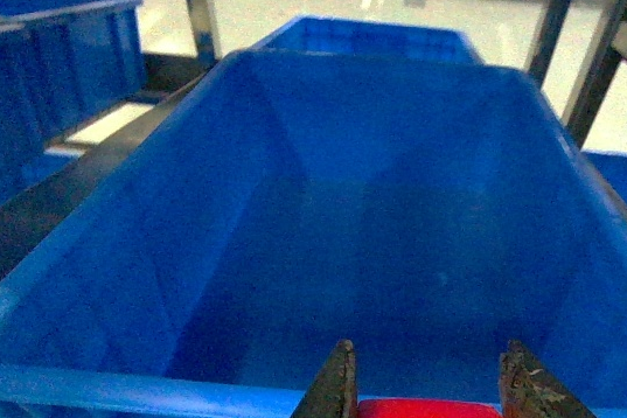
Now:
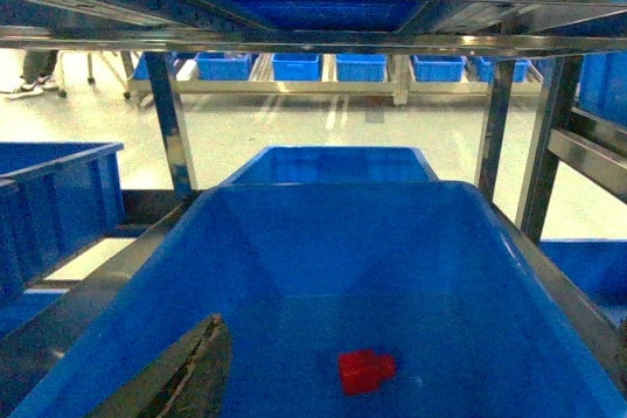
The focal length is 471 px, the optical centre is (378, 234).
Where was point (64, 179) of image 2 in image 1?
[80, 32]
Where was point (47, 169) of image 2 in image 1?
[60, 19]
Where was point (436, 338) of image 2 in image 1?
[464, 236]
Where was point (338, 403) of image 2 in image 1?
[357, 290]
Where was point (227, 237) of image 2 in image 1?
[251, 108]
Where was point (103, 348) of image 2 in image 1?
[114, 208]
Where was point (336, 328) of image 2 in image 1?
[361, 216]
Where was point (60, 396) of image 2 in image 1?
[68, 252]
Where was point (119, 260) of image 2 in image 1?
[138, 125]
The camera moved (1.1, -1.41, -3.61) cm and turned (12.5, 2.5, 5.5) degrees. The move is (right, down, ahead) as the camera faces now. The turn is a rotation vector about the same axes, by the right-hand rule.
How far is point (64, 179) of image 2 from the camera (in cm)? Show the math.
In image 1: (80, 32)
Lens distortion: small
Without the rotation = (80, 32) rotated by (-12.5, -2.5, -5.5) degrees = (57, 170)
Shift in y = 170 - 179 = -9 px, too small to triangulate
Depth ≈ 82.4 cm
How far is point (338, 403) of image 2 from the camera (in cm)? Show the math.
In image 1: (357, 290)
Lens distortion: small
Without the rotation = (357, 290) rotated by (-12.5, -2.5, -5.5) degrees = (346, 402)
Shift in x = 346 - 338 = 8 px, too small to triangulate
Depth ≈ 47.6 cm
